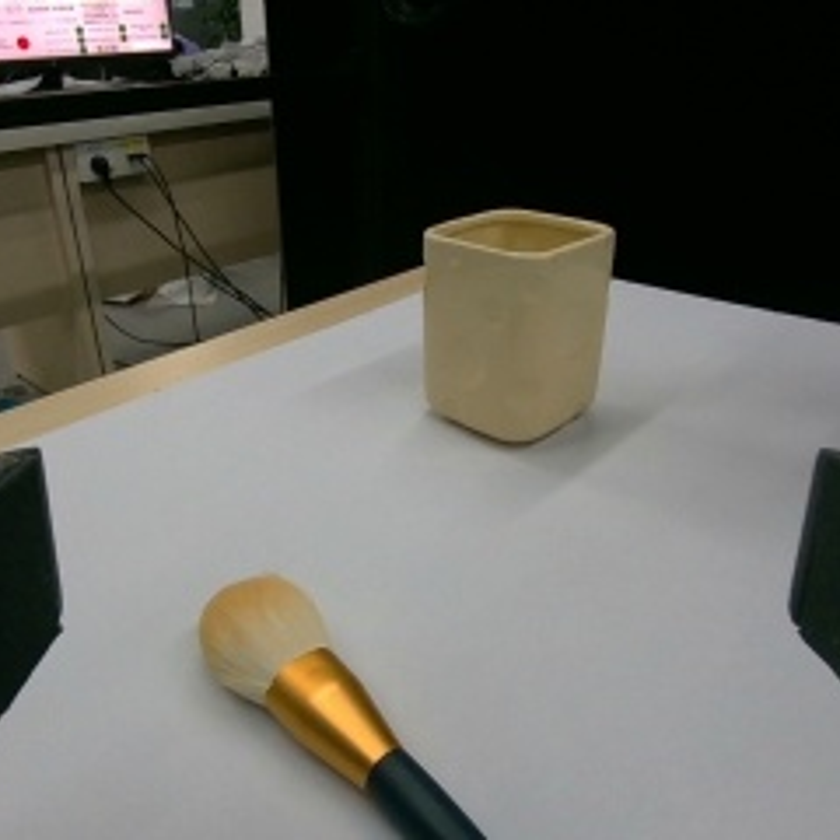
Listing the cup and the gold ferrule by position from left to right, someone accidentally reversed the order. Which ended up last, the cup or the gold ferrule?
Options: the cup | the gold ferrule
the gold ferrule
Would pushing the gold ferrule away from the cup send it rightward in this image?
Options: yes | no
no
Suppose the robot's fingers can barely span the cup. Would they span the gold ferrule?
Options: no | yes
yes
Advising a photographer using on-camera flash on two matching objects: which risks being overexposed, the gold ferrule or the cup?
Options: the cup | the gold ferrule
the gold ferrule
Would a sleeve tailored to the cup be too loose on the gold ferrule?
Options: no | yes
yes
